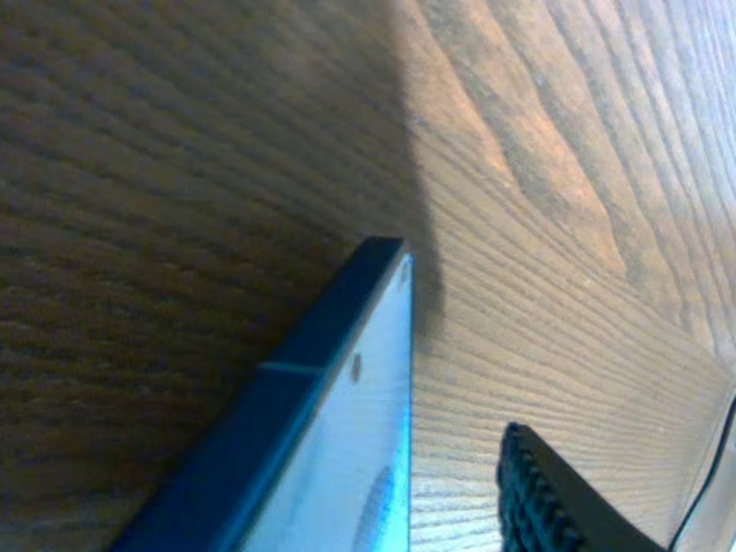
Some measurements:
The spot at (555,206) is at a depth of 137 millimetres.
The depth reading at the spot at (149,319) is 75 millimetres.
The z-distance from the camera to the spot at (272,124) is 79 millimetres.
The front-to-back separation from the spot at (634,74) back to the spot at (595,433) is 55 millimetres.
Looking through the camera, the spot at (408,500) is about 120 millimetres away.
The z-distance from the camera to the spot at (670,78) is 163 millimetres.
